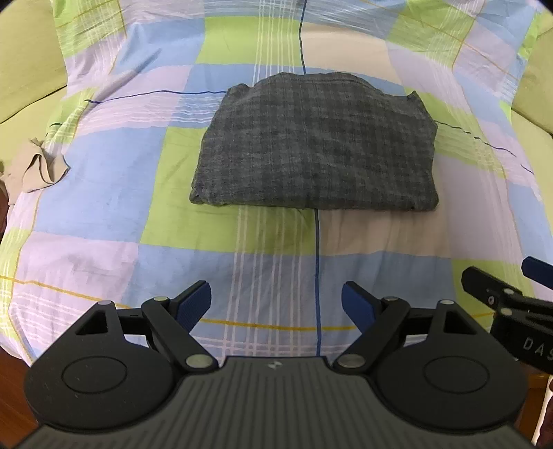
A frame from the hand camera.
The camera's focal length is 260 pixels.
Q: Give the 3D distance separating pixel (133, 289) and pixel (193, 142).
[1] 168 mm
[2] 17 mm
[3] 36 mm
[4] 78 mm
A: 1
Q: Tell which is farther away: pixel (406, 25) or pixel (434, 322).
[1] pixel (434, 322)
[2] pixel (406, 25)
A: 2
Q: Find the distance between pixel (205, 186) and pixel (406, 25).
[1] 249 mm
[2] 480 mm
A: 2
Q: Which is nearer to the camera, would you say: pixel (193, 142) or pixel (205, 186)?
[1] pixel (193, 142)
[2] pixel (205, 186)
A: 2
